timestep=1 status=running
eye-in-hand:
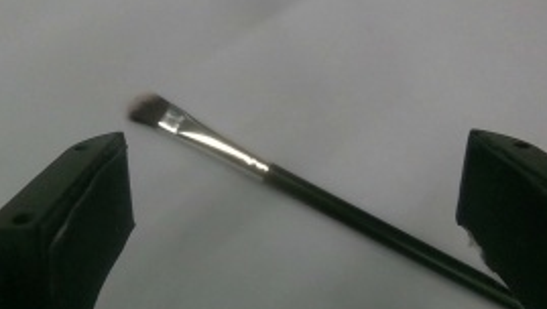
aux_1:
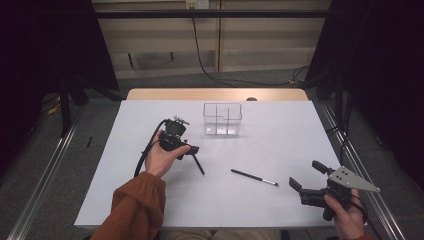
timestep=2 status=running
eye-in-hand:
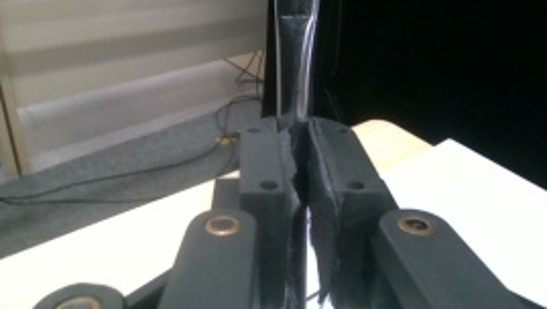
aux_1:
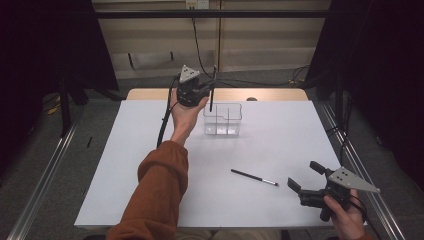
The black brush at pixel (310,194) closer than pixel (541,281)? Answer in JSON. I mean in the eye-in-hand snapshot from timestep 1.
{"estimate": false}

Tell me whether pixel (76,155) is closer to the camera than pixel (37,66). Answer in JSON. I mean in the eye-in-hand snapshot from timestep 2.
{"estimate": false}

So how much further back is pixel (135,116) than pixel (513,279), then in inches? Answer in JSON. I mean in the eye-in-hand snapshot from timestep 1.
{"estimate_in": 3}

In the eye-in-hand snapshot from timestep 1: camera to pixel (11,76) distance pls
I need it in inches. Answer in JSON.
{"estimate_in": 6}

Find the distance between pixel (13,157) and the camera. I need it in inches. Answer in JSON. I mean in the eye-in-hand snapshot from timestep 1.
{"estimate_in": 6}

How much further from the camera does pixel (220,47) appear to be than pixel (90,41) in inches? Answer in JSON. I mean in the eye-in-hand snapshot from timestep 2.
{"estimate_in": 14}

